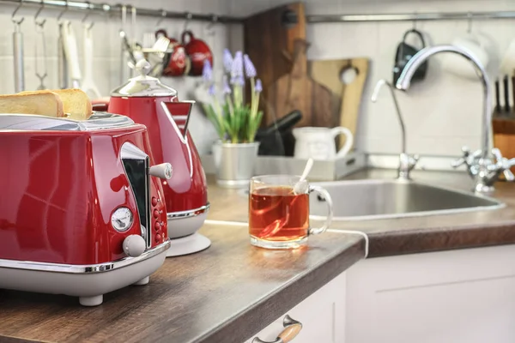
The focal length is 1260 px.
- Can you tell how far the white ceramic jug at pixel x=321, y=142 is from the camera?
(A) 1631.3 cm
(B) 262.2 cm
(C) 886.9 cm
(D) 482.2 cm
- B
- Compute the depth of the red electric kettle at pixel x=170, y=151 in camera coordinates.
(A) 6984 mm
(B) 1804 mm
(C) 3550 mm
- B
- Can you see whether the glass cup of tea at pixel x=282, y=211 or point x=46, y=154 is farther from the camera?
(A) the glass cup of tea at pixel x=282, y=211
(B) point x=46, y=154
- A
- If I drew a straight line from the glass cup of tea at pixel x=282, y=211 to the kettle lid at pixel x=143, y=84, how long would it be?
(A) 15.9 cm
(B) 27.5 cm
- B
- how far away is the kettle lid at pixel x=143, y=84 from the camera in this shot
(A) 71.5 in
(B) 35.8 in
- A
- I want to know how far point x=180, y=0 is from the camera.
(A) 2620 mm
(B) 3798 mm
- A
